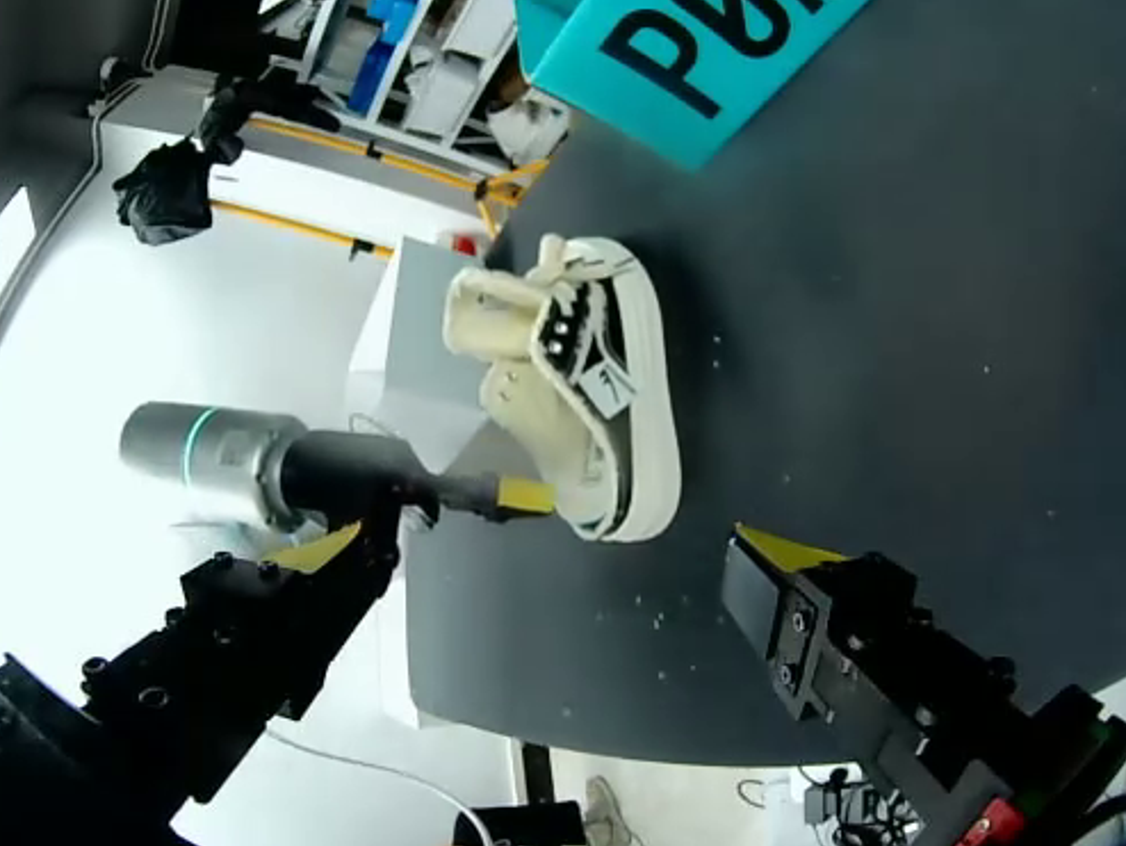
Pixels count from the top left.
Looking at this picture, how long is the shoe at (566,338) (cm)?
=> 18.9 cm
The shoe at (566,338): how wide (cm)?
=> 12.5 cm
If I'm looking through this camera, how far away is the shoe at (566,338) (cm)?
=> 30.9 cm
